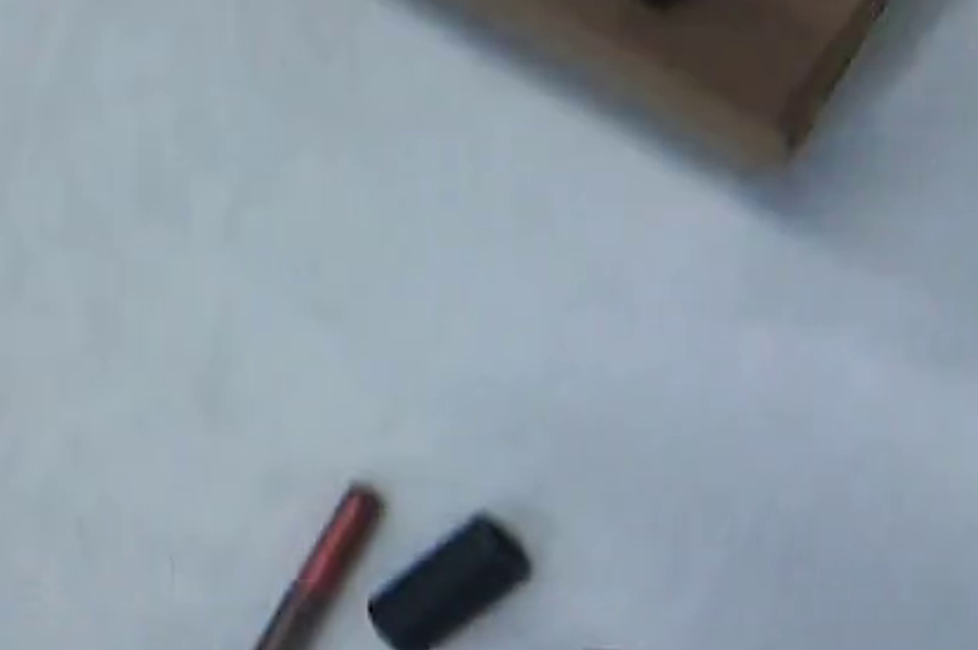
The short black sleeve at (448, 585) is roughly 1.8 centimeters across.
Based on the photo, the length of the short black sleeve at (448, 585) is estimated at 3.8 centimeters.
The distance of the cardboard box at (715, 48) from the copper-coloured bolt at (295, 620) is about 15.5 centimeters.
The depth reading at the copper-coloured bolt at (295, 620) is 26.9 centimeters.
